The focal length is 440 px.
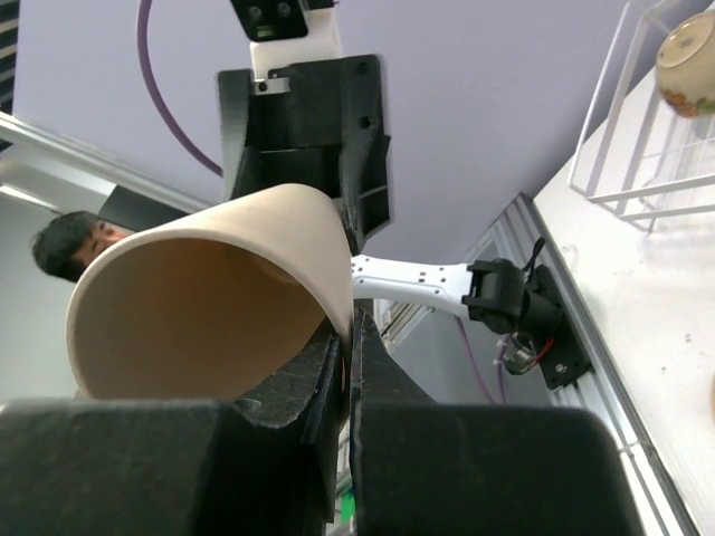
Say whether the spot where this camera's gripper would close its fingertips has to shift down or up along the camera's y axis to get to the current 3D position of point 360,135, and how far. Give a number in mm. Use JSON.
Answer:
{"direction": "up", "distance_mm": 90}

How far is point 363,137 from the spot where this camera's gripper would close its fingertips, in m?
0.128

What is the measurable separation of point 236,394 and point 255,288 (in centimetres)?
5.4

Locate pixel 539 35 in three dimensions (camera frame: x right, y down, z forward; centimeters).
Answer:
(26.3, -35.1, 66.3)

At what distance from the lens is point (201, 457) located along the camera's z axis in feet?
0.102

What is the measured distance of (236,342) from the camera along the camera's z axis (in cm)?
18.3

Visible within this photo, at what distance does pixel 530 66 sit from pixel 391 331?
27.28 inches

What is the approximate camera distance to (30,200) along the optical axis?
105.73 inches

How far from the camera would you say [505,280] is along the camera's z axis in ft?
1.871

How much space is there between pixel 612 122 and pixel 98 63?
2.472 feet

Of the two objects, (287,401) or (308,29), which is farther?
(308,29)

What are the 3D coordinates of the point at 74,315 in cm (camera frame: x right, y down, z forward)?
(-8.2, 1.4, 12.3)

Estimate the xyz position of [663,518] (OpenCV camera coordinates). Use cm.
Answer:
(28.2, 24.1, 41.3)

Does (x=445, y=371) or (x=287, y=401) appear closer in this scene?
(x=287, y=401)

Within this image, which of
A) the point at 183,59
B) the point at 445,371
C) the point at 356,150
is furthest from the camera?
the point at 445,371

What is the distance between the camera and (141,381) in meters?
0.149

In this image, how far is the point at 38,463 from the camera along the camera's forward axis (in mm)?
31

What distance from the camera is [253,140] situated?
248 millimetres

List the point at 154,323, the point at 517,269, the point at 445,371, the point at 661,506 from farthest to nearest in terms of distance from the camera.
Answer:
the point at 445,371, the point at 517,269, the point at 661,506, the point at 154,323

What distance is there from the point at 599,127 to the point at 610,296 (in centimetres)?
30.9

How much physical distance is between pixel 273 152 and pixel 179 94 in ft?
1.875

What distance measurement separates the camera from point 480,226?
897 millimetres

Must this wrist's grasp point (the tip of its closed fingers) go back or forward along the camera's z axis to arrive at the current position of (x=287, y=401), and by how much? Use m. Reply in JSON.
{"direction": "back", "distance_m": 0.075}

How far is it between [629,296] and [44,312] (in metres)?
3.079

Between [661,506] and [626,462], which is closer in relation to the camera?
[661,506]

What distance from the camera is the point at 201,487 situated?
1.19 inches

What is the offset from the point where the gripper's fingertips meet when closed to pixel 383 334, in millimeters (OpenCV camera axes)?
(52, 167, 1033)
